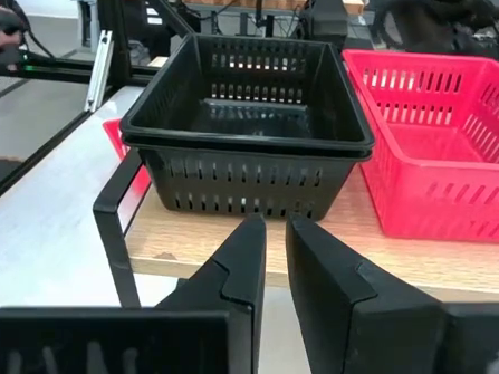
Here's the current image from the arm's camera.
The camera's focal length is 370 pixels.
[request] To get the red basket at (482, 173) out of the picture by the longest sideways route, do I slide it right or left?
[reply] left
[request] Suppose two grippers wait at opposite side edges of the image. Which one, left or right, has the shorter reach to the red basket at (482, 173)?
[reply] right
